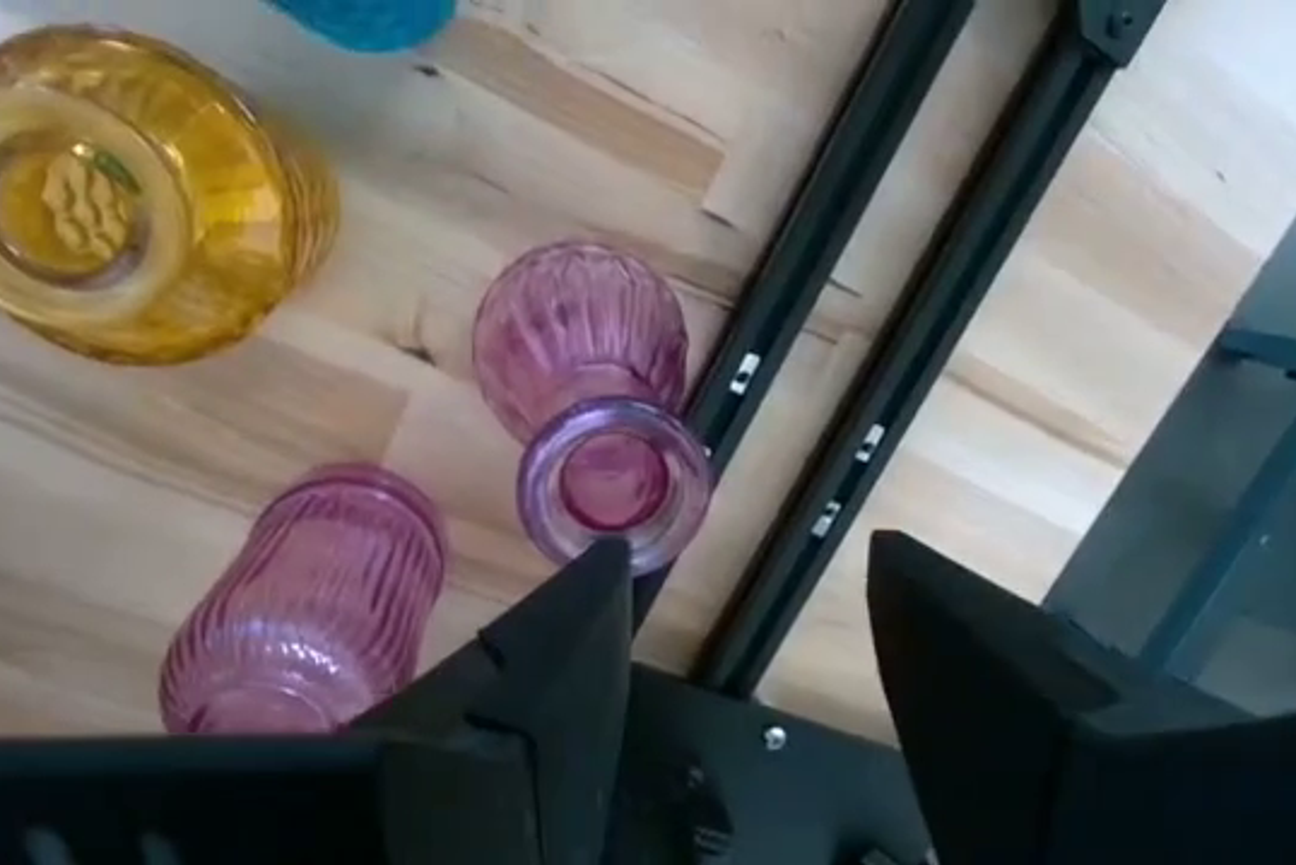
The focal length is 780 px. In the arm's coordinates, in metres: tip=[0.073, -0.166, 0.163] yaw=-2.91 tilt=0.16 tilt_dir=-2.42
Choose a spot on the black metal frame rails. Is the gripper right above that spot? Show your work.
Black metal frame rails: at (914, 362)
Going straight down, the gripper lands at: (711, 487)
Gap right in the image ≈ 0.099 m
Gap up in the image ≈ -0.006 m (measured in the arm's xy plane; from this camera angle, the point appears above the landing spot)
Image right, in the arm's axes = (cos(yaw), sin(yaw)) = (cos(-2.91), sin(-2.91)) = (-0.973, -0.230)
Image up, in the arm's axes = (-sin(yaw), cos(yaw)) = (0.230, -0.973)
Move = gap right × image right + gap up × image up = 0.099 × (-0.973, -0.230) + (-0.006) × (0.230, -0.973) = (-0.098, -0.017) m
Target = tip + move = (0.073, -0.166) + (-0.098, -0.017) = (-0.025, -0.183) m
Length of the move = √((-0.098)² + (-0.017)²) = 0.099 m
Lined up (within 0.02 m)? 0.099 ≥ 0.02, so no
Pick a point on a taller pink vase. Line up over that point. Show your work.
Taller pink vase: at (608, 473)
Going straight down, the gripper lands at: (711, 487)
Gap right in the image ≈ -0.019 m
Gap up in the image ≈ 0.003 m
Image right, in the arm's axes = (cos(yaw), sin(yaw)) = (cos(-2.91), sin(-2.91)) = (-0.973, -0.230)
Image up, in the arm's axes = (-sin(yaw), cos(yaw)) = (0.230, -0.973)
Move = gap right × image right + gap up × image up = -0.019 × (-0.973, -0.230) + 0.003 × (0.230, -0.973) = (0.019, 0.001) m
Target = tip + move = (0.073, -0.166) + (0.019, 0.001) = (0.092, -0.165) m
Length of the move = √(0.019² + 0.001²) = 0.019 m
Already lined up (within 0.02 m)? 0.019 < 0.02, so yes
